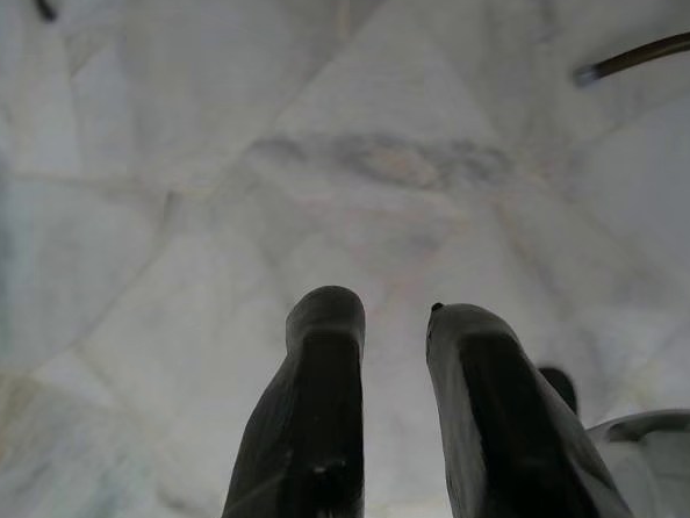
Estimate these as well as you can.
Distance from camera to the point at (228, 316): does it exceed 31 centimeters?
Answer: yes
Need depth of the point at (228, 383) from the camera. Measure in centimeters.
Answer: 69.8 centimeters
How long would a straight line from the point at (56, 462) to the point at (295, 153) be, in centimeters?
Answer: 59.3 centimeters
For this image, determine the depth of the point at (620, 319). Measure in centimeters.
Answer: 62.8 centimeters
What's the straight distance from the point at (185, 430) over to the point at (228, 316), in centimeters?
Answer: 17.7 centimeters
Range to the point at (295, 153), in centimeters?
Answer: 74.7 centimeters
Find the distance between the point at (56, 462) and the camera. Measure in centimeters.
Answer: 72.1 centimeters
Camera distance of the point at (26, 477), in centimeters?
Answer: 72.4 centimeters
